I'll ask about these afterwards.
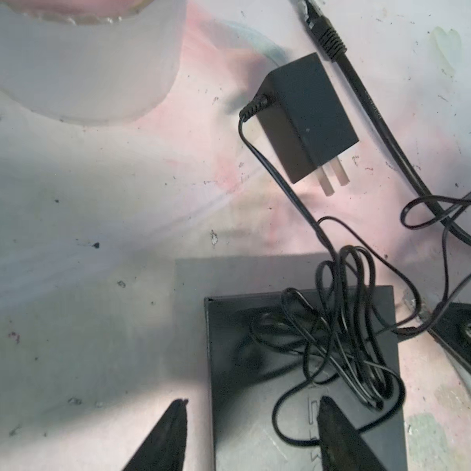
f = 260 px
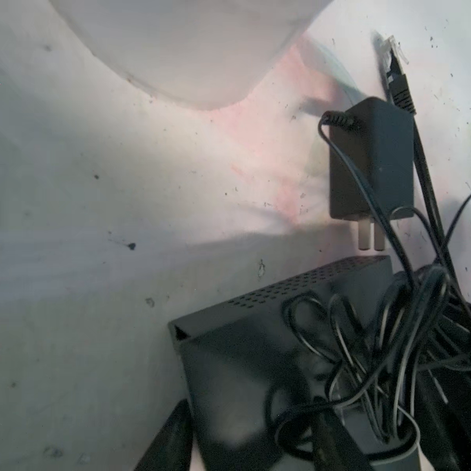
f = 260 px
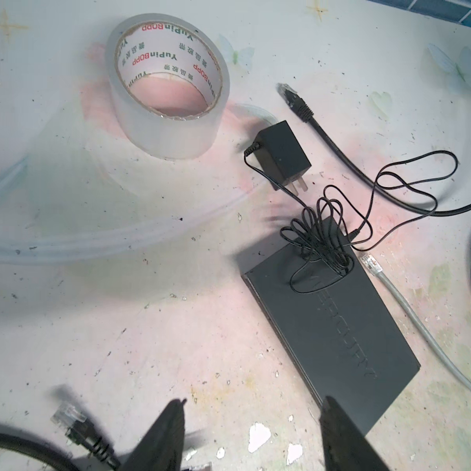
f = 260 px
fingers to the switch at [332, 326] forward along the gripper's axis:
4.6 inches.
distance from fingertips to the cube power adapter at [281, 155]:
8.1 inches.
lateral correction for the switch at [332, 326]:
2.9 inches to the right.
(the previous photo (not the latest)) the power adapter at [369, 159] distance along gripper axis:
2.4 inches.
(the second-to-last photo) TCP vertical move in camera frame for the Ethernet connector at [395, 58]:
Up.
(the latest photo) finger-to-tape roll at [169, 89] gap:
10.3 inches.
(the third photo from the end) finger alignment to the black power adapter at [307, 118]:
1.2 inches to the right, 3.4 inches up.
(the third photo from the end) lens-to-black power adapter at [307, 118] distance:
5.2 inches.
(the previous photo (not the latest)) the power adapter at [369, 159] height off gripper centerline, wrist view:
2.8 inches up.
